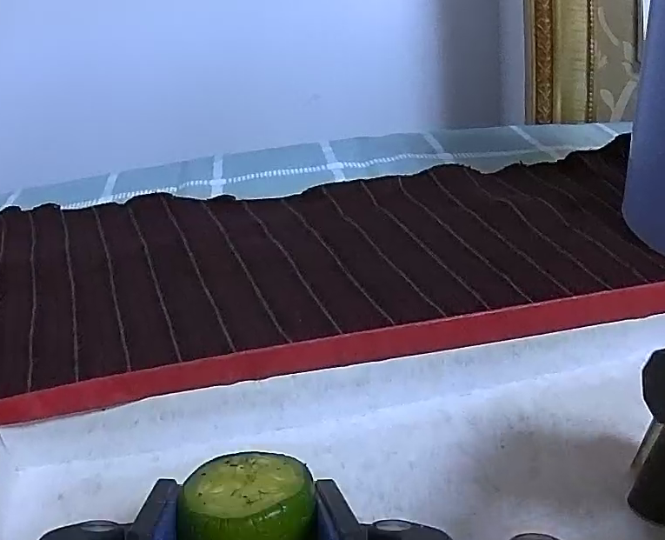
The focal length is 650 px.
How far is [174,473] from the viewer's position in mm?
220

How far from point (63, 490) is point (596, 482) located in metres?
0.19

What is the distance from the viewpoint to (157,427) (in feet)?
0.74

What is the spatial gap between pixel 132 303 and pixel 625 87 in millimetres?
584

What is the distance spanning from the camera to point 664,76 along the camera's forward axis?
1.082 feet

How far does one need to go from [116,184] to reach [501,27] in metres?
0.48

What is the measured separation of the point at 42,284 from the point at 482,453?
0.27 m

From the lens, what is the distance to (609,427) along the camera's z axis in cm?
22.9

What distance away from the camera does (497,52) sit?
28.92 inches

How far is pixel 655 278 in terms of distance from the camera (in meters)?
0.33

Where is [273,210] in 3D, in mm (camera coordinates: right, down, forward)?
(-38, -39, 423)

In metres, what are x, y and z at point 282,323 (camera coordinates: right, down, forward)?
(-0.024, 0.026, 0.309)

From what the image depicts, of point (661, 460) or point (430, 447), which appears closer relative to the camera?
point (661, 460)

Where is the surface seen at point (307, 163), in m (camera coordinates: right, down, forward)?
(-0.019, -0.085, 0.512)

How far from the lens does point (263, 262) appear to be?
36.1 cm

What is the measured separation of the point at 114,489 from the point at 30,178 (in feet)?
2.22

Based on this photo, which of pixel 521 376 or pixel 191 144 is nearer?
pixel 521 376

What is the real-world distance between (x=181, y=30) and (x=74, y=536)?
70.9 centimetres

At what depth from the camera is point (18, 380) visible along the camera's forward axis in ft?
0.91

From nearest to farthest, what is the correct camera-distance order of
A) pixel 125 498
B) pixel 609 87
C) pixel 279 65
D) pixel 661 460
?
1. pixel 661 460
2. pixel 125 498
3. pixel 609 87
4. pixel 279 65

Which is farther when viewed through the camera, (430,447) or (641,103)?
(641,103)

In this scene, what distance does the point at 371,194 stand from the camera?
0.43 metres

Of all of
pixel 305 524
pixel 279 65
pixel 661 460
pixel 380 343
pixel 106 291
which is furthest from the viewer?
pixel 279 65
